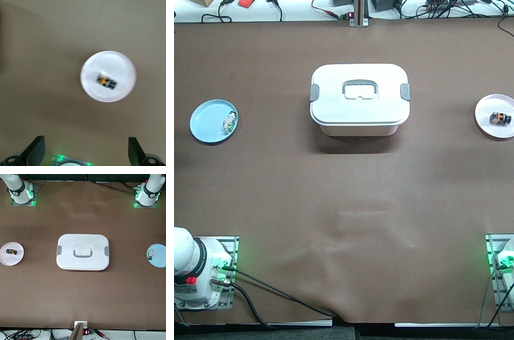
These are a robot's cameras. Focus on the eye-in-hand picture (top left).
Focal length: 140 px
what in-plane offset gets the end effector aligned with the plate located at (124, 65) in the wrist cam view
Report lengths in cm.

right by 10.7, then up by 10.0

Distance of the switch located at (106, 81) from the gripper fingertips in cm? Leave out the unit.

33.1

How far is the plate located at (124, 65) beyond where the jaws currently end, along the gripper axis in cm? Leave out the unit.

33.6

